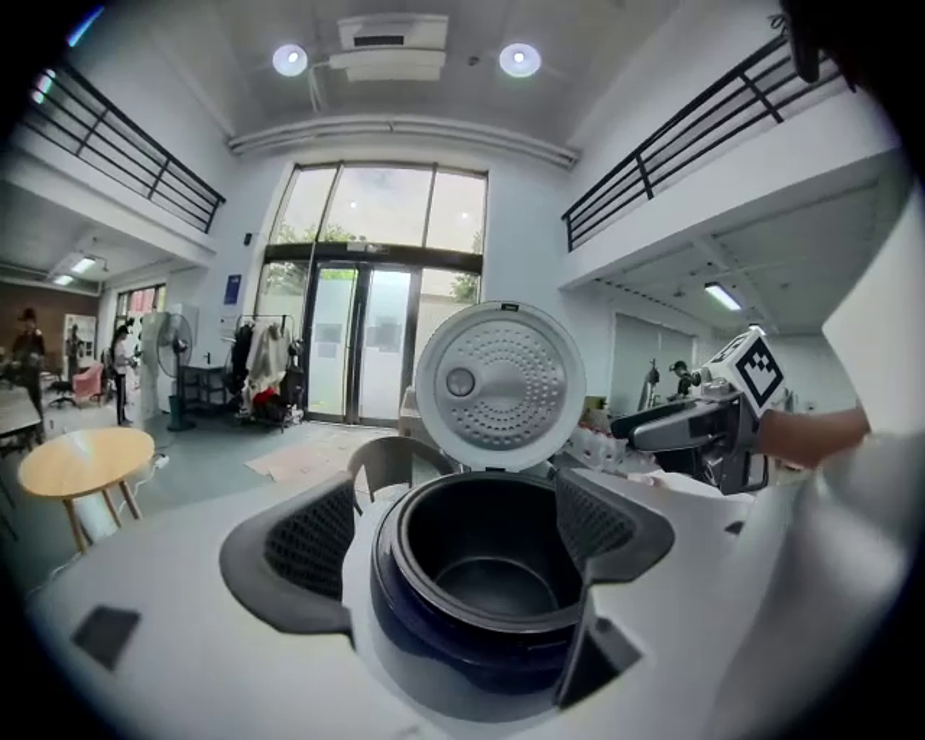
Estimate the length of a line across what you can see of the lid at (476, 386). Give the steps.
Physical size: about 29.9 cm
Edge pixels: (415, 386), (584, 386)
Apparent size = 584 - 415 = 169 px
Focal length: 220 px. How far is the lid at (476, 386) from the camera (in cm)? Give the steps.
Depth = focal length * physical size / apparent size = 220 * 29.9 / 169 = 38.9 cm
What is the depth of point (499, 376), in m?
0.381
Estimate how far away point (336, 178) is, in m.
3.136
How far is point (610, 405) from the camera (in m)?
3.725
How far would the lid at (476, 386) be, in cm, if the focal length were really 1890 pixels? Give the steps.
Depth = focal length * physical size / apparent size = 1890 * 29.9 / 169 = 334.4 cm
